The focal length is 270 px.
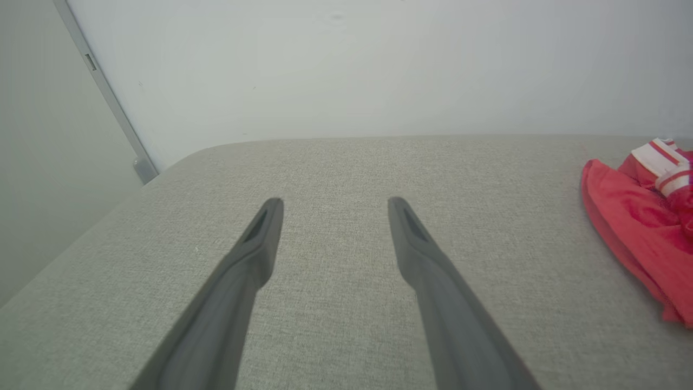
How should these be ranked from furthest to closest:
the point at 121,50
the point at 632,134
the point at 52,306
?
1. the point at 121,50
2. the point at 632,134
3. the point at 52,306

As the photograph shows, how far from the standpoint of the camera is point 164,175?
0.405 metres

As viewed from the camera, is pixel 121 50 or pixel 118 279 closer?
pixel 118 279

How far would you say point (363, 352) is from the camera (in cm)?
15.6

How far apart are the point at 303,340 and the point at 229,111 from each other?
607 mm

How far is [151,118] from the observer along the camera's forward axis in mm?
694

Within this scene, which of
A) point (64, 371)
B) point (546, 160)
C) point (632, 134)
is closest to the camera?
point (64, 371)

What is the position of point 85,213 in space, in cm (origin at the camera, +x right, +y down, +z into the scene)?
(-61.8, 6.6, 61.5)

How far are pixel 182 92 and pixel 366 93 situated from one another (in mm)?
444

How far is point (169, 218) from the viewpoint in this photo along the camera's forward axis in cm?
29.3

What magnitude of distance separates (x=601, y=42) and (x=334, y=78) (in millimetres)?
488

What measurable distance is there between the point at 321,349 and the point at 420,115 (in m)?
0.511

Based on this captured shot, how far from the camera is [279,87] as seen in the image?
1.924 ft

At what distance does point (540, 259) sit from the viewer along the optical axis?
0.190 metres

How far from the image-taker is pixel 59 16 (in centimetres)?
53.0

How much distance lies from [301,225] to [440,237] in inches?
4.88

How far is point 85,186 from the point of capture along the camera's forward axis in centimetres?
61.3

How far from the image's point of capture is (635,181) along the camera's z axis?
22.9 cm

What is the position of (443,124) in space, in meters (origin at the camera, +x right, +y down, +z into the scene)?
(0.216, -0.133, 0.570)

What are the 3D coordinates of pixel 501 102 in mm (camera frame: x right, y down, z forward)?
(318, -167, 524)

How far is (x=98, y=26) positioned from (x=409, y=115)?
28.57 inches

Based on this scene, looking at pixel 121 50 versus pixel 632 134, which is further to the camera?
pixel 121 50

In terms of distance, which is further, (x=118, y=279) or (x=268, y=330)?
(x=118, y=279)
